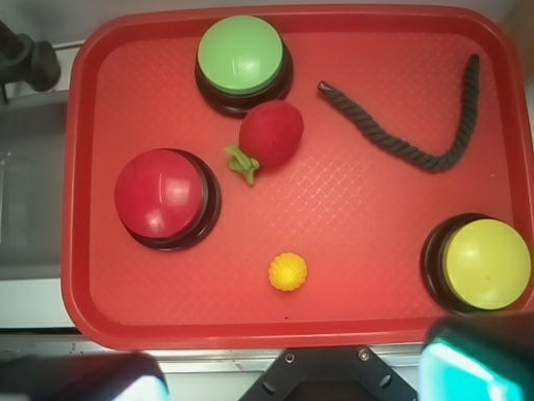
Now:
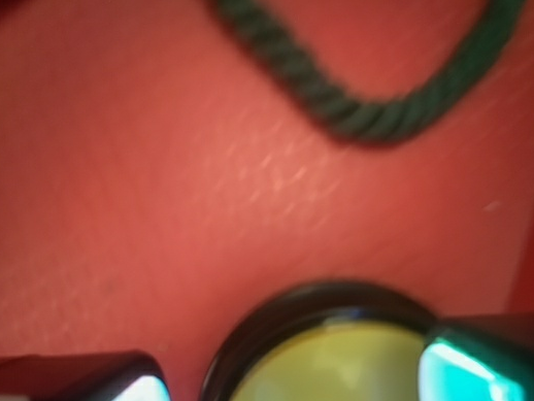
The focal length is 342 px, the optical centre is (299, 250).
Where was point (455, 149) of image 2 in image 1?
[471, 161]
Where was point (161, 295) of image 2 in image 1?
[393, 247]
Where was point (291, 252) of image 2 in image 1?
[431, 216]
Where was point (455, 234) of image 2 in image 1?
[483, 190]
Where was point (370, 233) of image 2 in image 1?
[454, 200]
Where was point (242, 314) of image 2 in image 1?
[423, 244]
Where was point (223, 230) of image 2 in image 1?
[405, 217]
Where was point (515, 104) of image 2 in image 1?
[486, 135]
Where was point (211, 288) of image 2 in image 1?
[409, 238]
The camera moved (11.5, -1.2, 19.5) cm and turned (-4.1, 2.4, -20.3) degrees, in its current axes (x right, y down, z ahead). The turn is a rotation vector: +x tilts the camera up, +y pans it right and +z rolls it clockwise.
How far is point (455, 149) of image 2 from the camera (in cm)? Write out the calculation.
In image 1: (471, 161)
Lens distortion: small
With the camera's turn undone = (471, 161) rotated by (4.1, -2.4, 20.3) degrees = (480, 200)
Disparity in y = 200 - 149 = 51 px
Pixels from centre = 200 - 250 = -50 px
Depth = (focal length × move down - pixels from centre × move ahead) / disparity = (342 × (-1.2) - (-50) × 19.5) / 51 = (-410.4 - (-975)) / 51 = 564.6 / 51 = 11.1 cm
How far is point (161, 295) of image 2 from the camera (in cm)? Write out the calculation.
In image 1: (393, 247)
Lens distortion: small
With the camera's turn undone = (393, 247) rotated by (4.1, -2.4, 20.3) degrees = (378, 253)
Disparity in x = 378 - 161 = 217 px
Pixels from centre = 378 - 299 = 79 px
Depth = (focal length × move right - pixels from centre × move ahead) / disparity = (342 × 11.5 - 79 × 19.5) / 217 = (3933 - 1540.5) / 217 = 2392.5 / 217 = 11.0 cm
